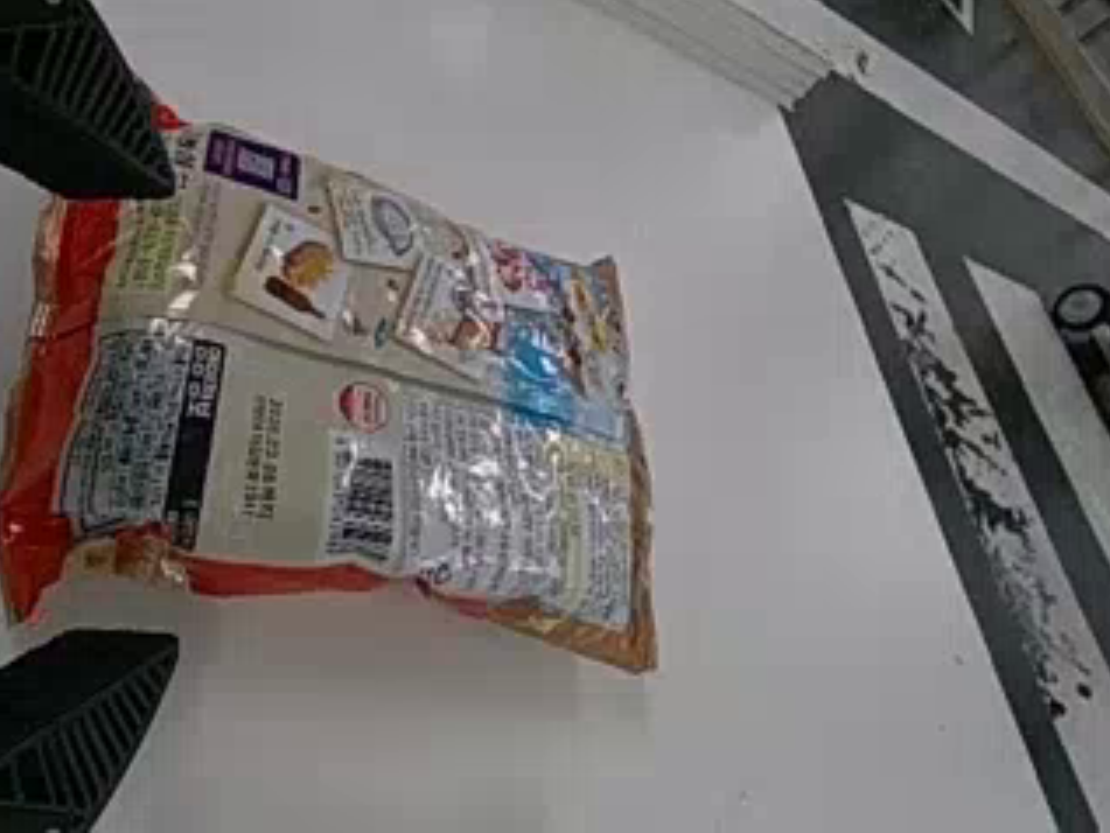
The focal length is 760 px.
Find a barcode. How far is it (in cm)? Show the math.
Position in the image: (358, 530)
Endpoints: (359, 553), (367, 455)
Span in the image = √((367 - 359)² + (553 - 455)²) = 98 px
Physical span ≈ 2.7 cm
Distance = focal length · physical span / span in the image = 760 · 2.7 / 98 = 20.9 cm
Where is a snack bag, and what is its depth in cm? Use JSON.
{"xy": [323, 414], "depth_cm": 20.9}
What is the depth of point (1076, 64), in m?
5.679
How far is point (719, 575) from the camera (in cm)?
33.4
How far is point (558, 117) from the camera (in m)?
0.437
